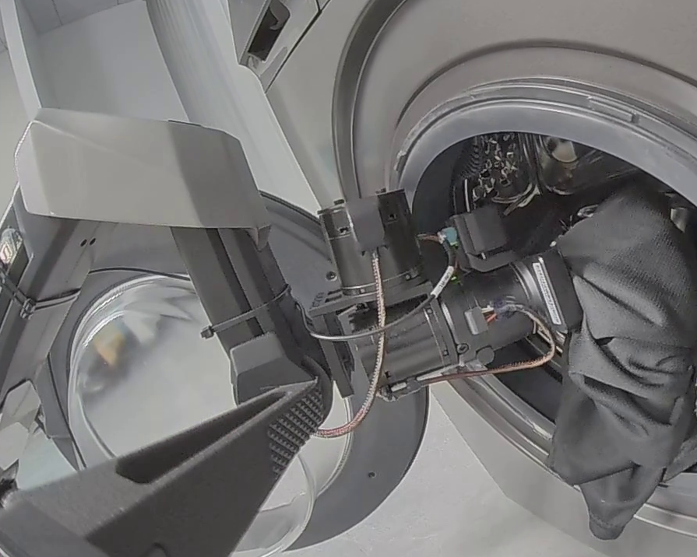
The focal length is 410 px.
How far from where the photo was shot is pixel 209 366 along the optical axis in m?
0.409

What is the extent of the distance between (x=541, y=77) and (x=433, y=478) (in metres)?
0.806

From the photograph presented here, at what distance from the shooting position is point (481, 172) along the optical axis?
0.963 feet

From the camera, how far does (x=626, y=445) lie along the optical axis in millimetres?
204

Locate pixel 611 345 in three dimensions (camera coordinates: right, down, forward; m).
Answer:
(0.143, 0.045, 0.198)

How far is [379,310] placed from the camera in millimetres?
233

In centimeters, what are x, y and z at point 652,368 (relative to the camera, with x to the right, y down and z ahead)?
(15.9, 5.9, 18.2)

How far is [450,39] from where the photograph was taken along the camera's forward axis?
170 millimetres

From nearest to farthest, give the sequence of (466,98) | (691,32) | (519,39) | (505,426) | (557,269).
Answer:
(691,32), (519,39), (466,98), (557,269), (505,426)

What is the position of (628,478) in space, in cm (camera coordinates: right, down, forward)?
(17.8, 15.3, 23.1)

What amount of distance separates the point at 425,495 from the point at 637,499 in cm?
59.3

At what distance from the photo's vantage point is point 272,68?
0.359 metres

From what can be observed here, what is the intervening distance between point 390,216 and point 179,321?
259mm

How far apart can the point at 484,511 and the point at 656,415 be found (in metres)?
0.570

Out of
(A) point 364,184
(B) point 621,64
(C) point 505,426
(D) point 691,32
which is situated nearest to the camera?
(D) point 691,32

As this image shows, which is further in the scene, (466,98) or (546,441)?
(546,441)

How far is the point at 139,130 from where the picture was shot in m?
0.216

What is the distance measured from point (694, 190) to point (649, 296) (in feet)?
0.309

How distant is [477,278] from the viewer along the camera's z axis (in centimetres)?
24.6

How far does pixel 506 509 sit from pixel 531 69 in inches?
27.88

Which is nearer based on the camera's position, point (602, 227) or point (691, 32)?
point (691, 32)

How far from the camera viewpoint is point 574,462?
25.4 centimetres

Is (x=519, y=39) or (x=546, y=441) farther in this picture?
(x=546, y=441)
